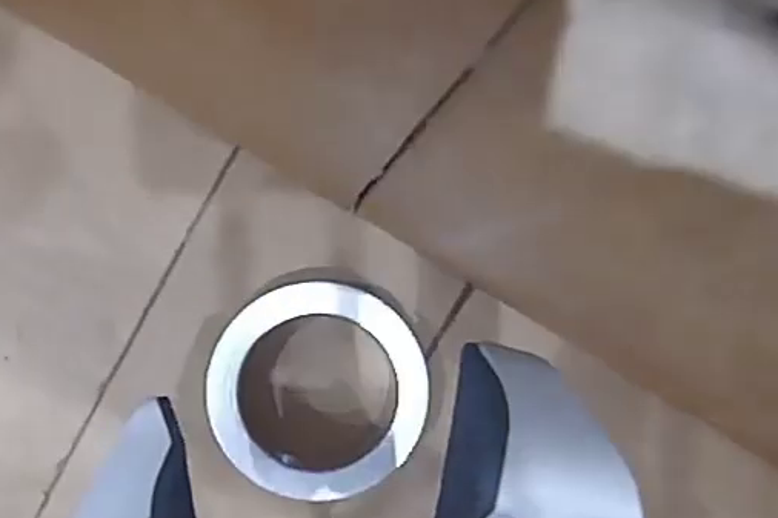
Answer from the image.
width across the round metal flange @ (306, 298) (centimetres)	5.0
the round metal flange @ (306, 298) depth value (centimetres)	16.9
